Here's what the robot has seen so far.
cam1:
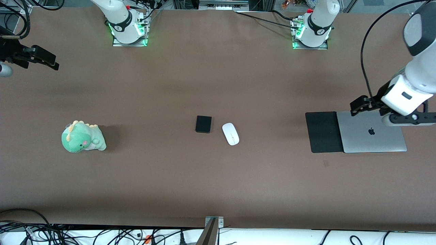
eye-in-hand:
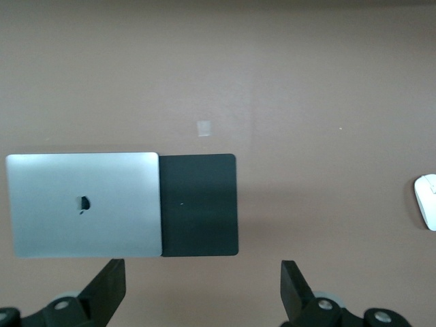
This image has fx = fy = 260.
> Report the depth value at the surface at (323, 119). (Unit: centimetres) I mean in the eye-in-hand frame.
51.0
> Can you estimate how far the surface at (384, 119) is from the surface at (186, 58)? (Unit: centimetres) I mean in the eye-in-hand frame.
40.0
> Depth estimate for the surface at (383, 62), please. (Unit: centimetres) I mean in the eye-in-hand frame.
49.9
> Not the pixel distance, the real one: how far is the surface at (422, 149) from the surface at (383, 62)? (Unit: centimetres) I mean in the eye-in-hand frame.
18.4
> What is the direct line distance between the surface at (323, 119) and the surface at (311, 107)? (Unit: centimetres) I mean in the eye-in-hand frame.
3.2
